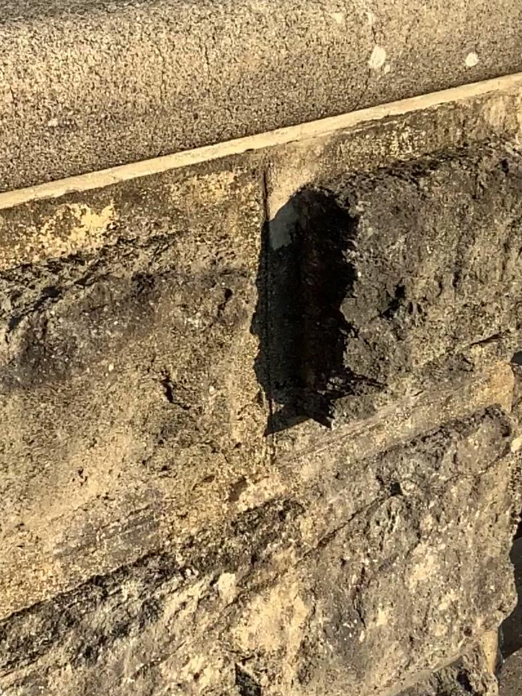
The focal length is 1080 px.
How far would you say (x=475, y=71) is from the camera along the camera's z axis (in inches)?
48.8

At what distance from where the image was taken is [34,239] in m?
1.09

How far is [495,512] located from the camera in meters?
1.70

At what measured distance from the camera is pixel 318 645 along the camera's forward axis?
145cm

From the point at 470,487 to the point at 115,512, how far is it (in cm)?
61

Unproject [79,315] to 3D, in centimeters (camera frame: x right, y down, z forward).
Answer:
(-17, -3, 101)

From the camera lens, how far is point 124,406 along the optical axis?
1.10 m

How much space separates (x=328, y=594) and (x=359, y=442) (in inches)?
8.2

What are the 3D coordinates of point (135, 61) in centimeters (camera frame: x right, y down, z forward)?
(-11, -26, 95)

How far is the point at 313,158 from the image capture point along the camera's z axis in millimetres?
1283

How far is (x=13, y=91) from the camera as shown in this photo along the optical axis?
2.90 ft

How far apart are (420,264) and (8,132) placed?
0.60m

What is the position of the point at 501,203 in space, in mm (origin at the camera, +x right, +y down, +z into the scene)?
(302, -183, 1388)

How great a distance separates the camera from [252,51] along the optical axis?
3.35 ft

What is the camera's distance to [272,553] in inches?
55.0
